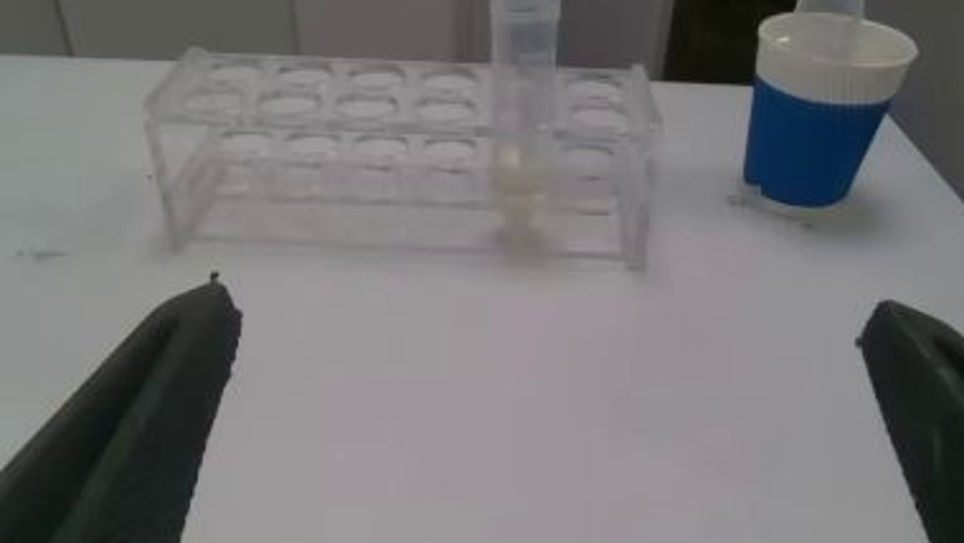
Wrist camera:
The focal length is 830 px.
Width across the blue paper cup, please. About 6.4 centimetres
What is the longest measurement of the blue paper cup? About 9.8 centimetres
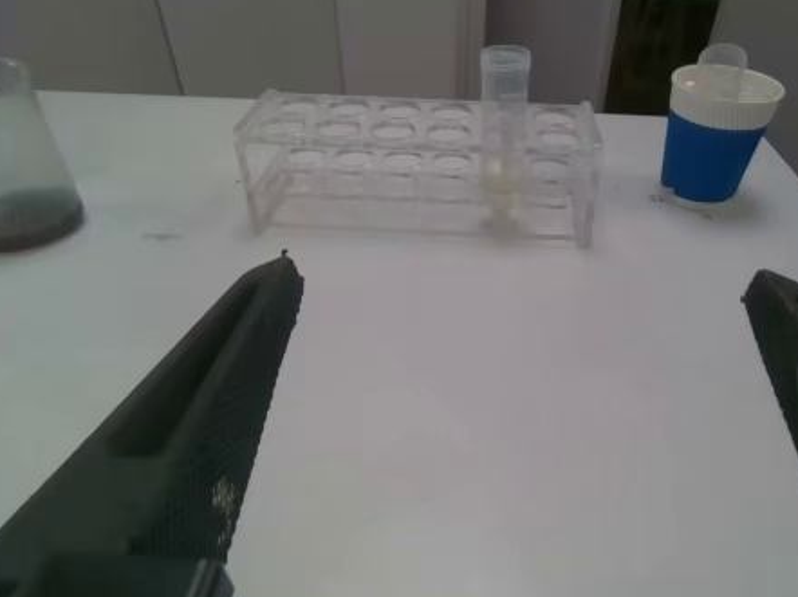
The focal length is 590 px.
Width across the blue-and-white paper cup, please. About 6.5 centimetres
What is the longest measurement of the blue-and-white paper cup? About 9.7 centimetres
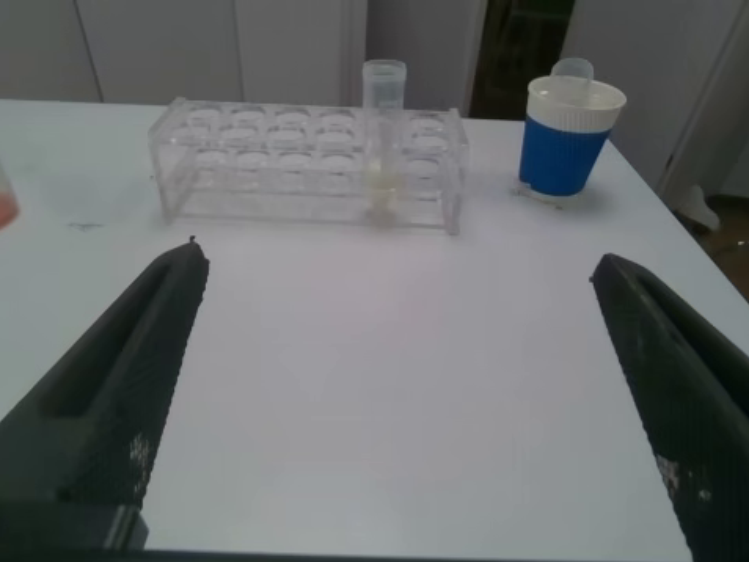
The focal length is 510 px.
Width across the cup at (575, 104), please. About 6.9 centimetres
